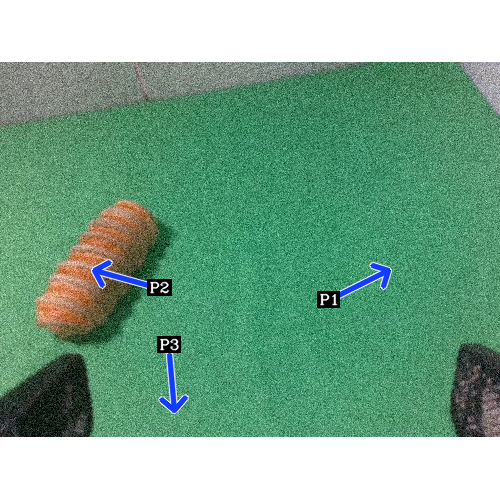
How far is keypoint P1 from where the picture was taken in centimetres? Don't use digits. Forty-four centimetres
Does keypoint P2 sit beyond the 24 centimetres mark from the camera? Yes
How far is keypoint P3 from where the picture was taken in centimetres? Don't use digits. Thirty-eight centimetres
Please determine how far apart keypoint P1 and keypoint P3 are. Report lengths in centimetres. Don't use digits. Twenty-three centimetres
